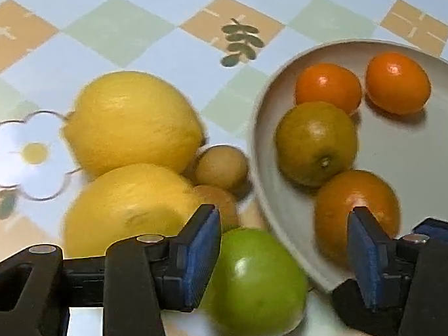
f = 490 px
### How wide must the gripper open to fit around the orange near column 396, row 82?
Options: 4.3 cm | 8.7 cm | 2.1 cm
4.3 cm

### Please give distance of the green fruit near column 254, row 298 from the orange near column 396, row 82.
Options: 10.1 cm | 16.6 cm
16.6 cm

